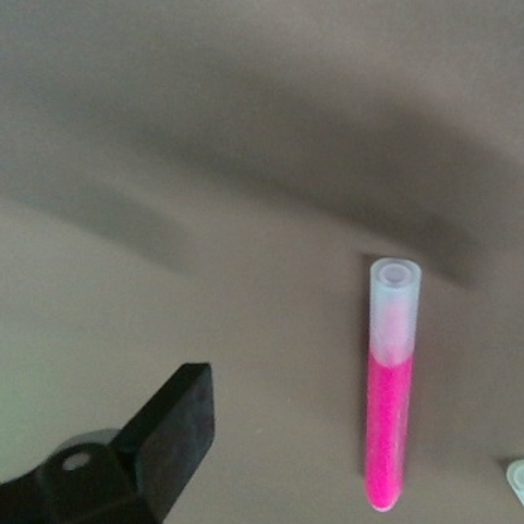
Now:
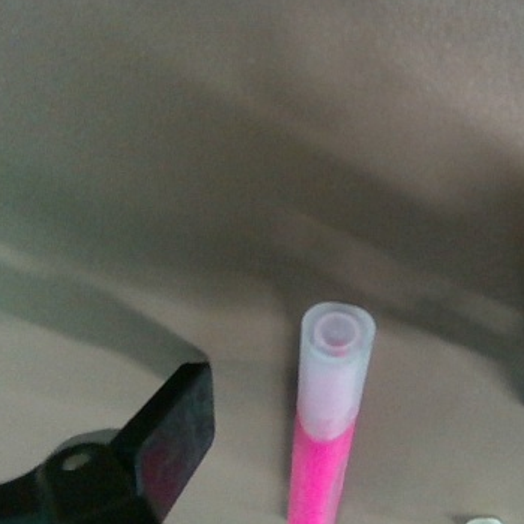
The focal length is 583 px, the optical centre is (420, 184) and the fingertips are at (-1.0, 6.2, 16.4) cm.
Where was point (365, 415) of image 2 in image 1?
[421, 344]
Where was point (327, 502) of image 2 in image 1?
[395, 433]
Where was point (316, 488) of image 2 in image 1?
[387, 416]
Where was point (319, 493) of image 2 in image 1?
[389, 421]
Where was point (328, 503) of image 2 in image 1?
[397, 435]
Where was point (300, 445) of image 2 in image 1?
[372, 371]
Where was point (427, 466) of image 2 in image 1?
[472, 403]
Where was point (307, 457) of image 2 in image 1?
[378, 380]
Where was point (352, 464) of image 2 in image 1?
[412, 401]
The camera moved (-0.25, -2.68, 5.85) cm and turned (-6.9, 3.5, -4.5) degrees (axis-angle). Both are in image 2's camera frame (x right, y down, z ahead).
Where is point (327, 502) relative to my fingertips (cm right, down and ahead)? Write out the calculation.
Same point in image 1: (395, 433)
Lens distortion: small
With the camera's turn undone = (395, 433) rotated by (6.9, -3.5, 4.5) degrees = (345, 351)
Shift in y = 351 - 502 = -151 px
Pixels from centre = 351 - 184 = 167 px
Depth = (focal length * move down - pixels from centre * move ahead) / shift = (583 * (-2.68) - 167 * 5.85) / (-151) = (-1562.44 - 976.95) / (-151) = -2539.39 / (-151) = 16.8 cm
Right of the camera = (x - centre x) * depth / focal length = (327 - 420) * 16.8 / 583 = -2.7 cm
Down from the camera = (y - centre y) * depth / focal length = (502 - 184) * 16.8 / 583 = 9.2 cm
From the fingertips = (right, down, depth) - fingertips = (-2.7, 9.2, 16.8) - (-1.0, 6.2, 16.4) = (-1.7, 3.0, 0.4) cm
Would closing now pinch that exact spot? no
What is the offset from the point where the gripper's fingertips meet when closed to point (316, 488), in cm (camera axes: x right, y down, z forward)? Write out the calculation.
Same point in image 1: (387, 416)
Lens distortion: small
With the camera's turn undone = (387, 416) rotated by (6.9, -3.5, 4.5) degrees = (338, 335)
Shift in y = 335 - 488 = -153 px
Pixels from centre = 335 - 184 = 151 px
Depth = (focal length * move down - pixels from centre * move ahead) / shift = (583 * (-2.68) - 151 * 5.85) / (-153) = (-1562.44 - 883.35) / (-153) = -2445.79 / (-153) = 16.0 cm
Right of the camera = (x - centre x) * depth / focal length = (316 - 420) * 16.0 / 583 = -2.9 cm
Down from the camera = (y - centre y) * depth / focal length = (488 - 184) * 16.0 / 583 = 8.3 cm
From the fingertips = (right, down, depth) - fingertips = (-2.9, 8.3, 16.0) - (-1.0, 6.2, 16.4) = (-1.9, 2.1, -0.4) cm
Would closing now pinch that exact spot? no
